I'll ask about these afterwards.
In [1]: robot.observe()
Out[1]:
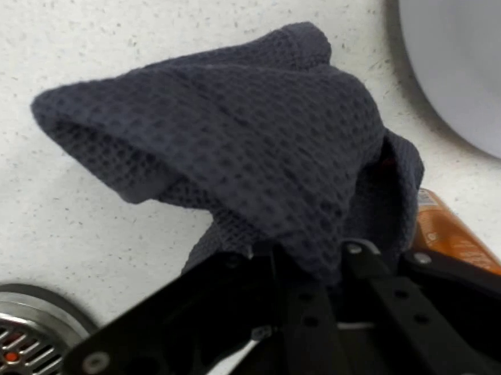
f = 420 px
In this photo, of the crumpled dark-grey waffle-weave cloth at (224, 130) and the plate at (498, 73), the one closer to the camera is the crumpled dark-grey waffle-weave cloth.
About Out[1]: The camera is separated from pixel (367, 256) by 12 centimetres.
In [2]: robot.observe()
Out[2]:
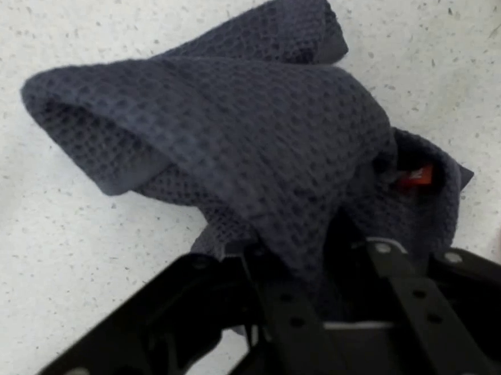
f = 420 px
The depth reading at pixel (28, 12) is 19 centimetres.
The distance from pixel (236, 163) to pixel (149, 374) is 6 centimetres.
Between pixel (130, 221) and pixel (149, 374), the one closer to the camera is pixel (149, 374).
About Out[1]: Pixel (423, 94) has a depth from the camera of 28 centimetres.
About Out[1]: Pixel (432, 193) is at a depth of 30 centimetres.
